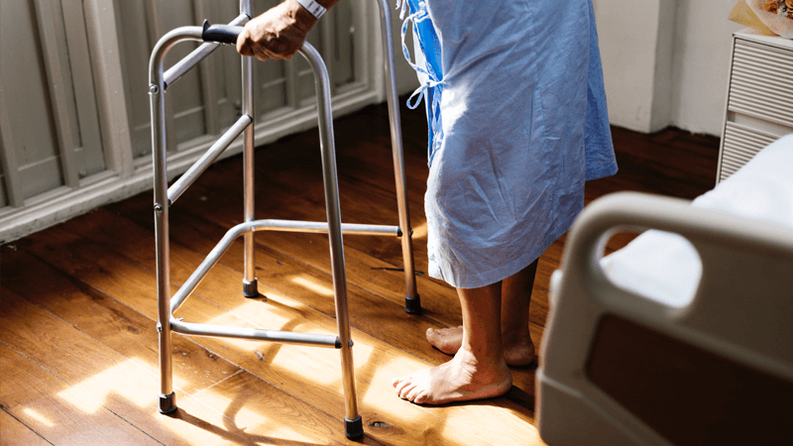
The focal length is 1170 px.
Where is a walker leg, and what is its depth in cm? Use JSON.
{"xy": [336, 246], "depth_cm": 223.1}
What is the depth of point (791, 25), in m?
2.89
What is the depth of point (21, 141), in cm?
317.1
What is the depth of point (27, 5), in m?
3.08
